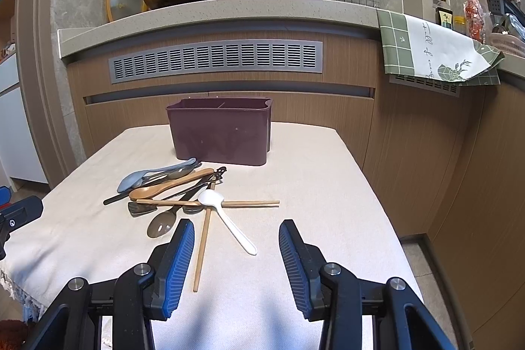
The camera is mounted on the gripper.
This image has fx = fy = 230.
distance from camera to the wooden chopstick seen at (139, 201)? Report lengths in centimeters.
Roughly 32 cm.
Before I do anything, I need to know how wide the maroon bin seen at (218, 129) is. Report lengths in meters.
roughly 0.18 m
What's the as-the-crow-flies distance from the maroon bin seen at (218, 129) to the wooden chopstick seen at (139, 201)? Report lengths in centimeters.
Looks like 18 cm.
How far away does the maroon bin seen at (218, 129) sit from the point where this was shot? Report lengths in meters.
0.39 m, roughly.
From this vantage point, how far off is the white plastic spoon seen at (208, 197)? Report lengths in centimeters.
31 cm, roughly.
